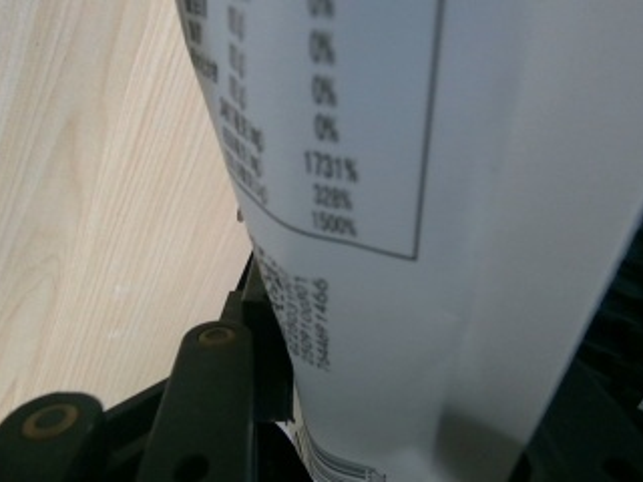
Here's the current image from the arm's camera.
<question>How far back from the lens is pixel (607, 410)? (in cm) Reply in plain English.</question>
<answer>Pixel (607, 410) appears at a camera distance of 6 cm.</answer>
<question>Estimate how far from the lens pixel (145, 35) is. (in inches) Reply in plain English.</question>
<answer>Pixel (145, 35) lies at roughly 8 in from the camera.</answer>
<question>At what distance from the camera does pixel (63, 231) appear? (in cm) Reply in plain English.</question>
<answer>Along the camera's viewing axis, pixel (63, 231) is 22 cm out.</answer>
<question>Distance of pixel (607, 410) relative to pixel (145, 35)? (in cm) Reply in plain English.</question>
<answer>The actual distance between pixel (145, 35) and pixel (607, 410) is close to 24 cm.</answer>
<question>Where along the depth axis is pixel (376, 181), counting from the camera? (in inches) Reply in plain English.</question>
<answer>From where the picture was taken, pixel (376, 181) is about 2 in away.</answer>
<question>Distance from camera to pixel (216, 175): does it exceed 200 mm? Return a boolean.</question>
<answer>true</answer>
